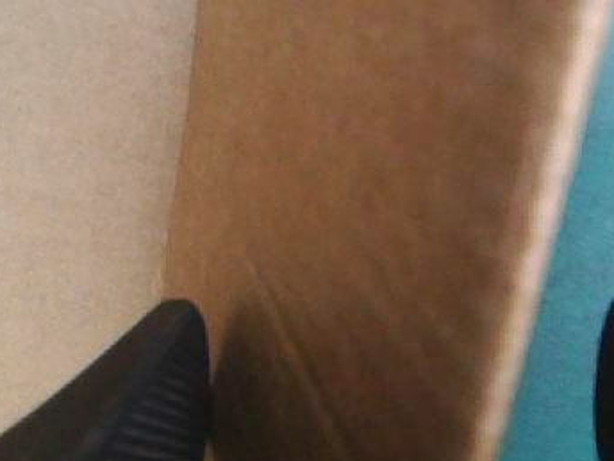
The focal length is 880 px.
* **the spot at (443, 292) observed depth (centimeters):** 7.5
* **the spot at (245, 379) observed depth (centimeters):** 12.1
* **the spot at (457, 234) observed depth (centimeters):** 7.3
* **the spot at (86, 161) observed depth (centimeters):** 17.7
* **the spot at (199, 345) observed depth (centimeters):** 11.9
